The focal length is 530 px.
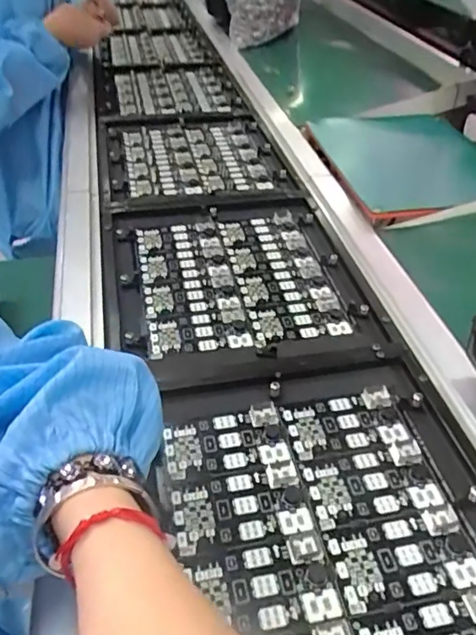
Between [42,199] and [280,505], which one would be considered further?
[42,199]

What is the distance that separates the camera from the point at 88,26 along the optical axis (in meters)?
0.976

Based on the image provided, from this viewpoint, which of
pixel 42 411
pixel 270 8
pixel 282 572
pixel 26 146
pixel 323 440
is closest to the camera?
pixel 42 411

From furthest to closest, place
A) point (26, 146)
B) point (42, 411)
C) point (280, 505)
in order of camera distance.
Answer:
point (26, 146), point (280, 505), point (42, 411)

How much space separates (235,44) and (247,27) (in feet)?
0.152

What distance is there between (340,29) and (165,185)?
956 millimetres

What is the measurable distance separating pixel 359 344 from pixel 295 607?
0.251 m

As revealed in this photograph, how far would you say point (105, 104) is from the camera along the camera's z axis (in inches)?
37.50

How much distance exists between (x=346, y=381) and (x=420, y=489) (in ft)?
0.370

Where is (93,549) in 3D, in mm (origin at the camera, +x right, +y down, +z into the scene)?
(-57, 91, 210)

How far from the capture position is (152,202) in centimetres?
70.6

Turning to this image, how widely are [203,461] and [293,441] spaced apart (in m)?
0.073

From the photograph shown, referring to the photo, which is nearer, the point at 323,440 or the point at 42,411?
the point at 42,411

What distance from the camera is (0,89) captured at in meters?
0.873

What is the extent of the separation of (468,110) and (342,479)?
2.707 ft

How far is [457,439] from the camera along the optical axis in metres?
0.431

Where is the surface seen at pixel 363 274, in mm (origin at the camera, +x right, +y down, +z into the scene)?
(139, -47, 589)

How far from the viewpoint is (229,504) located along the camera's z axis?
0.380m

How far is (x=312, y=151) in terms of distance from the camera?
2.795 feet

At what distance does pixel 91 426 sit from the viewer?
272mm

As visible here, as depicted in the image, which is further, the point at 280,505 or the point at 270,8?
the point at 270,8

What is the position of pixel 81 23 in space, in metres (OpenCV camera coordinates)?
(-0.284, -0.534, 0.978)

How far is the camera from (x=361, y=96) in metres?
1.175
